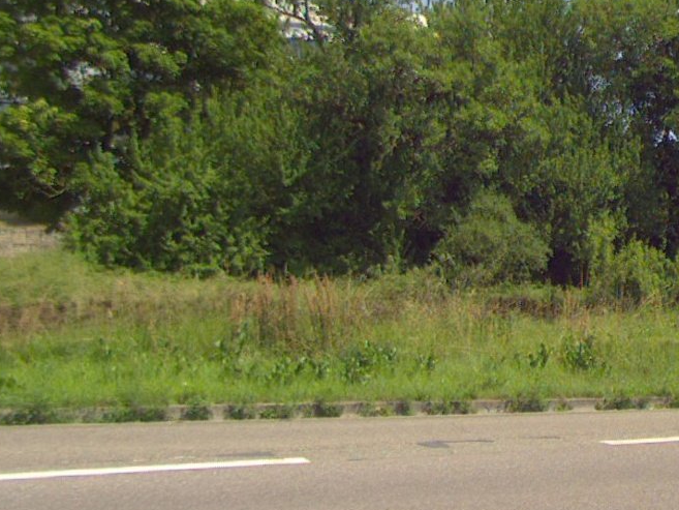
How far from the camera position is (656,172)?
29.0 meters

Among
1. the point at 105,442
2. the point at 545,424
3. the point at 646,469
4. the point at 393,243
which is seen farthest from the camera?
the point at 393,243

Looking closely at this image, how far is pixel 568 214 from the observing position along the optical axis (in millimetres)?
25646

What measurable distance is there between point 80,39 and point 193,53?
3.95 metres

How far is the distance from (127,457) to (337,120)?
62.0ft

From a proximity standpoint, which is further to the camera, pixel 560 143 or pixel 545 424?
pixel 560 143

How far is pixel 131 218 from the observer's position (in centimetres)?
2775

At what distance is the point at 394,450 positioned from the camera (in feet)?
29.6

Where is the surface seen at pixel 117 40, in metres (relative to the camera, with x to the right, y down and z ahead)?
(-5.82, -5.57, 29.73)

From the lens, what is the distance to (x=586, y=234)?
23.3 m

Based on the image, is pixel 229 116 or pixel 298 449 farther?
pixel 229 116

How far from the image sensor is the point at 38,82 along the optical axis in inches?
1184

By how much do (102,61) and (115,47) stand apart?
3.49 m

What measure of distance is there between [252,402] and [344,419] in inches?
50.3

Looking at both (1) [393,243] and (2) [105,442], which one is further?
(1) [393,243]

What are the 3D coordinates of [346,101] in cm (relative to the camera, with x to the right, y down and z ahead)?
(29, -400, 2845)

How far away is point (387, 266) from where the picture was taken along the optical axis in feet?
84.5

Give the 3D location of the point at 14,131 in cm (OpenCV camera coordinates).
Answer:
(-875, -325, 3090)

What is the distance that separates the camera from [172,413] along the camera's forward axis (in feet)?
39.2

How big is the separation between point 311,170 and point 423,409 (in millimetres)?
16070

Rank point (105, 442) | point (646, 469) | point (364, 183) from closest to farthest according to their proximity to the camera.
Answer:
1. point (646, 469)
2. point (105, 442)
3. point (364, 183)

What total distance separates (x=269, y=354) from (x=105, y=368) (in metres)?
2.13

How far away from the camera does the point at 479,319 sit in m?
17.4
